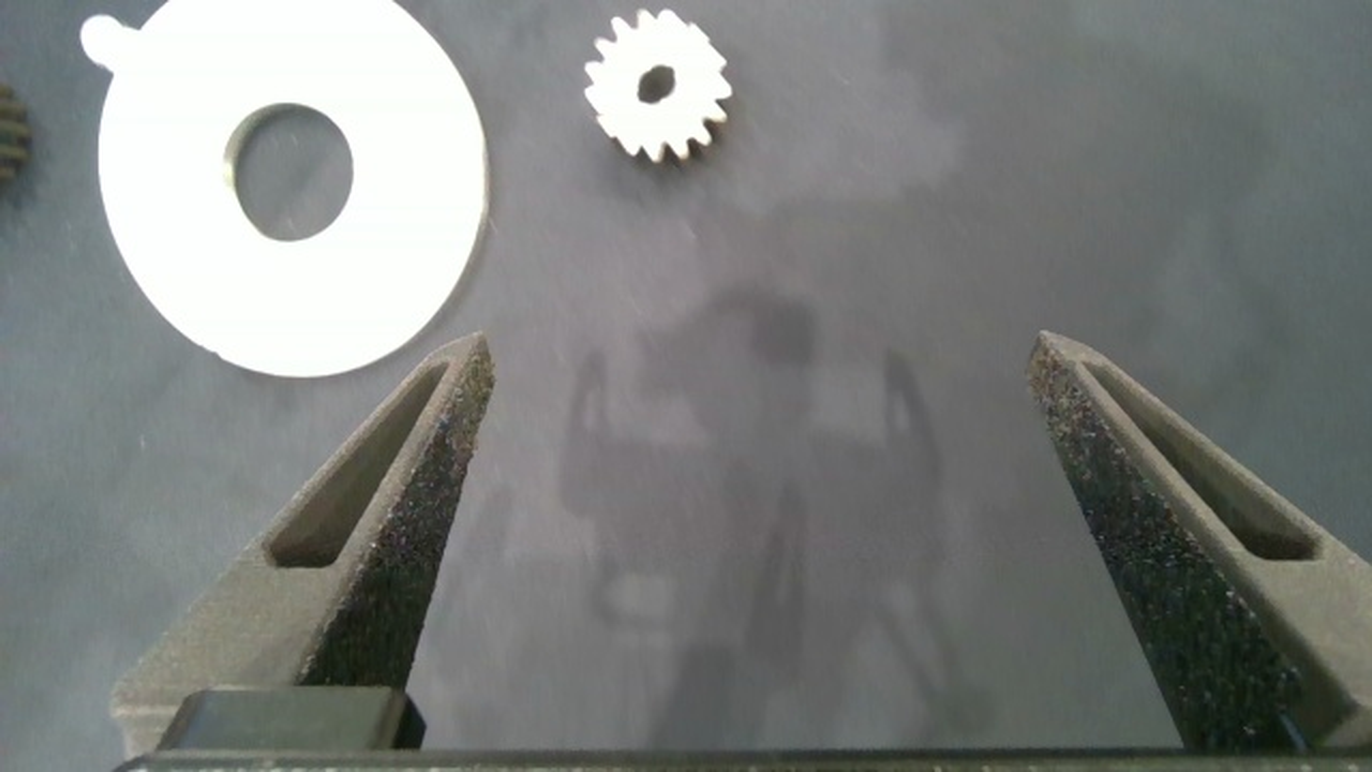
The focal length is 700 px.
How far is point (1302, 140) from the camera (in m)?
0.226
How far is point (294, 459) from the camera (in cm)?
26.1
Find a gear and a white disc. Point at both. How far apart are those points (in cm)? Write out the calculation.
Gear: at (659, 86), depth ≈ 22.9 cm
White disc: at (307, 307), depth ≈ 24.7 cm
Offset in the image plane ≈ 14.5 cm
Depth offset = 24.7 − 22.9 = 1.8 cm
Straight-line distance = √(offset in the image plane² + depth offset²) = √(14.5² + 1.8²) = 14.6 cm
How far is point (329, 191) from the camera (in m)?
0.250
